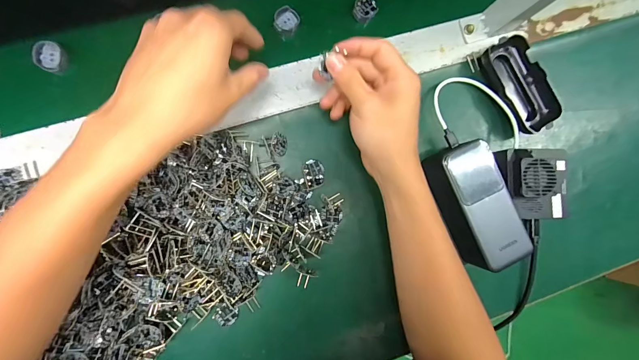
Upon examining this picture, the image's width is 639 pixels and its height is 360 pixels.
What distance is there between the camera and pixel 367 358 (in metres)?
0.348

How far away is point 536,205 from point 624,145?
16.5 centimetres

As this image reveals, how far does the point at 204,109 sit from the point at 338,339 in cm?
27.6

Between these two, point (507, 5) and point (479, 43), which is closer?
point (507, 5)

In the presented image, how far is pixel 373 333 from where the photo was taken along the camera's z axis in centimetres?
35.1

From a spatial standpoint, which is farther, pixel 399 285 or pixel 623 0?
pixel 623 0

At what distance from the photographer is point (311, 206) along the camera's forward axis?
1.130ft

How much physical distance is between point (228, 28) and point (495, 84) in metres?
0.298

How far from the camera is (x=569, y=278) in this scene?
0.407 metres

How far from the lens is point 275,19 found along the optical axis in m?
0.349

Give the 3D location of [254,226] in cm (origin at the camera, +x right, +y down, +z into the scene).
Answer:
(-6.5, 4.6, 31.5)

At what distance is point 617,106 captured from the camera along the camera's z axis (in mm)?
396

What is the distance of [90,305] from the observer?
277mm

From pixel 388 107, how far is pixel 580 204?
31.2 cm

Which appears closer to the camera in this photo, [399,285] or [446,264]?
[446,264]

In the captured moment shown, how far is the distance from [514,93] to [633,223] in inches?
8.09

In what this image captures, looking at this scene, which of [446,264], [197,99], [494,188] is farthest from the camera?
[494,188]

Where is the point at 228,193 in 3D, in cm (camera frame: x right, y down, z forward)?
(-8.8, 1.3, 31.0)

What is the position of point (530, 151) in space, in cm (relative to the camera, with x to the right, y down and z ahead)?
(22.8, -3.0, 34.2)

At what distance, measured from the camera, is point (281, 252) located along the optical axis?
329 millimetres

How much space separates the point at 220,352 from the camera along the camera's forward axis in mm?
333

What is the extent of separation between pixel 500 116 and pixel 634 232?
20.3 cm

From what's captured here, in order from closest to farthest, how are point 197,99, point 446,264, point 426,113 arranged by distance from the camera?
point 197,99
point 446,264
point 426,113
